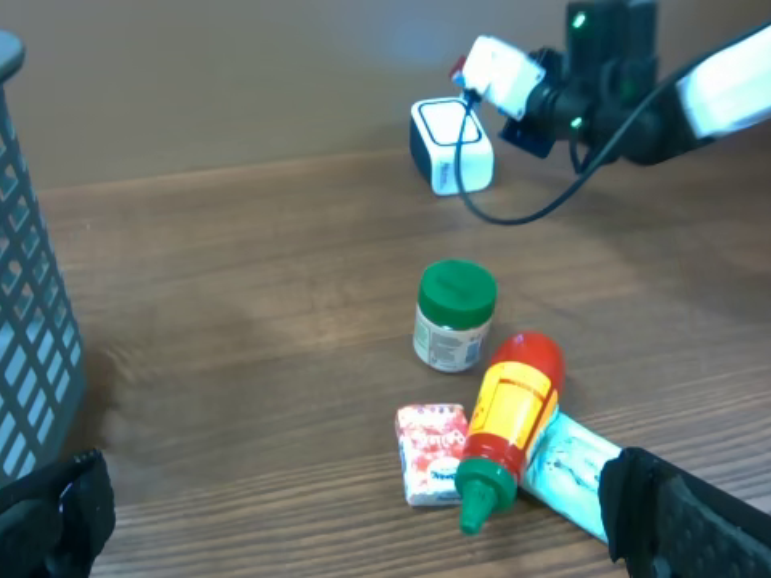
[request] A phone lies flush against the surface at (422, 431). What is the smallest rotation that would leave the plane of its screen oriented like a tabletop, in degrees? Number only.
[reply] 3
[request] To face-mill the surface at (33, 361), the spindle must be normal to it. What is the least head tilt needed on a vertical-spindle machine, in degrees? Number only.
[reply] 83
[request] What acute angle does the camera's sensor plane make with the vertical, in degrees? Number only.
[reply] 42
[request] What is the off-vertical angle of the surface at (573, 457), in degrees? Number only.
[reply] 87
